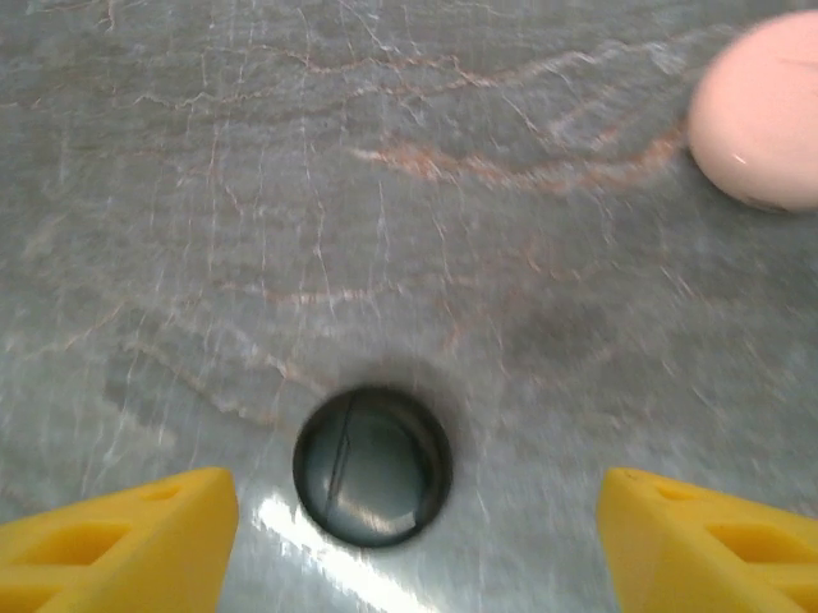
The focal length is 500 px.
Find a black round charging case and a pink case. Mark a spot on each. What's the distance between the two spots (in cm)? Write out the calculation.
Black round charging case: at (372, 466), depth ≈ 14.3 cm
Pink case: at (761, 115), depth ≈ 12.4 cm
Difference in the image plane ≈ 13.7 cm
Depth difference = 14.3 − 12.4 = 1.9 cm
Distance = √(difference in the image plane² + depth difference²) = √(13.7² + 1.9²) = 13.8 cm
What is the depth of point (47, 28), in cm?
21.7
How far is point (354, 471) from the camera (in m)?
0.14
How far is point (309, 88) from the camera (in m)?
0.18
